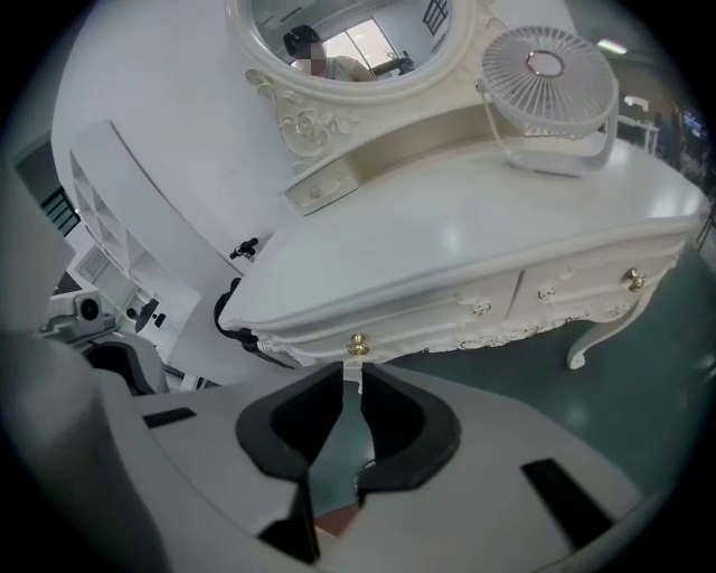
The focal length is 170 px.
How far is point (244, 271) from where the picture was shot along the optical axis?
852mm

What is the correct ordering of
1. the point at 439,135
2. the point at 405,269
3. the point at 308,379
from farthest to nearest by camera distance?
the point at 439,135
the point at 405,269
the point at 308,379

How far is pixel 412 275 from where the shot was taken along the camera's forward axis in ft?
0.43

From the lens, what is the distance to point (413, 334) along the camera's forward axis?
0.23 metres

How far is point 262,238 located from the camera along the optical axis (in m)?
0.66

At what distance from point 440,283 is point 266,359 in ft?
2.68

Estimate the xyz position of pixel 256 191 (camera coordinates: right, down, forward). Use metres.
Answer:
(-0.355, -0.329, 0.507)

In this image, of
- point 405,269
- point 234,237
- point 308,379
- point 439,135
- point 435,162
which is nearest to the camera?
point 308,379

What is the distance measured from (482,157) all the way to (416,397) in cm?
34.7

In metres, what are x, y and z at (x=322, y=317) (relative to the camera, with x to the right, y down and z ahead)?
(-0.034, 0.033, 0.167)

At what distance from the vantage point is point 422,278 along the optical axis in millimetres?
129

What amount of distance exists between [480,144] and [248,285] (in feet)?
1.82

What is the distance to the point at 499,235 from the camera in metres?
0.11

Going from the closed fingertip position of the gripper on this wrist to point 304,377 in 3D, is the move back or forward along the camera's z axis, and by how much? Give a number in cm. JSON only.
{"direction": "back", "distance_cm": 2.8}

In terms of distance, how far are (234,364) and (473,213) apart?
3.522 ft

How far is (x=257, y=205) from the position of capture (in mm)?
548

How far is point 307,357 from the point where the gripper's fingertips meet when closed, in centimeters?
23.0

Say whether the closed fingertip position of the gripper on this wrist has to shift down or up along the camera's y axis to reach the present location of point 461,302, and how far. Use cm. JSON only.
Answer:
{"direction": "up", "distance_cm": 3.3}

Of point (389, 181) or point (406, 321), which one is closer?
point (406, 321)

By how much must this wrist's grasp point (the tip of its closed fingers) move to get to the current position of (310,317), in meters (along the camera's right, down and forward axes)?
(-0.041, -0.019, 0.064)

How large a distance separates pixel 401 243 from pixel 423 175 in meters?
0.18

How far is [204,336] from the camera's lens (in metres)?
0.63

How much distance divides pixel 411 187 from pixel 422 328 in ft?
0.70

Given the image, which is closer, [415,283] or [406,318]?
[415,283]

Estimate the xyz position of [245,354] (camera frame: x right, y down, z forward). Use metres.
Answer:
(-0.609, 0.384, 0.794)

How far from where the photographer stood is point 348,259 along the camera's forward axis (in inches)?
7.50

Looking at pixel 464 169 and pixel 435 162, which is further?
pixel 435 162
